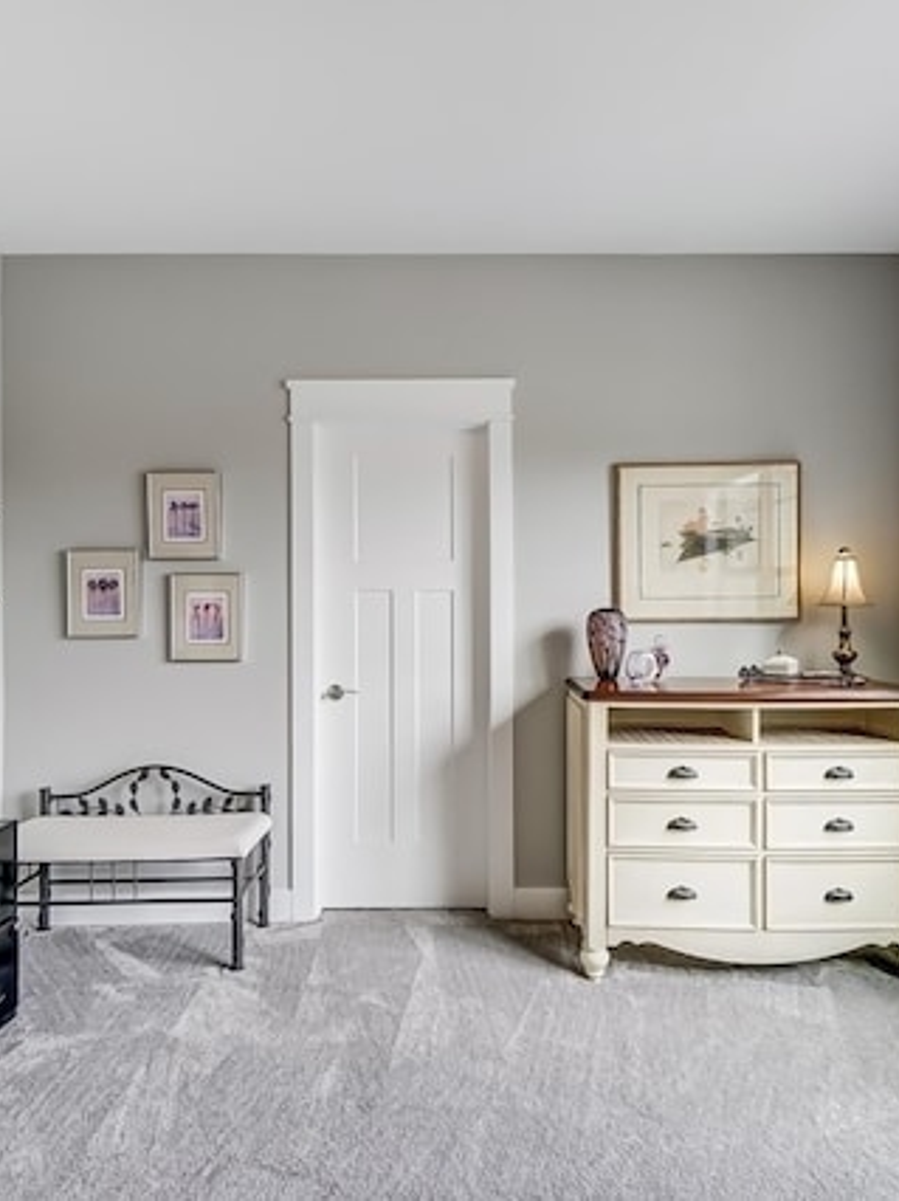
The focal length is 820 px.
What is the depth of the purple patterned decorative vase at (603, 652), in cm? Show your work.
Edges: (606, 607), (606, 688)
Physical size: about 29.4 cm
Size in pixels = 688 - 607 = 81 px
Distance = focal length * physical size / size in pixels = 820 * 29.4 / 81 = 297.6 cm
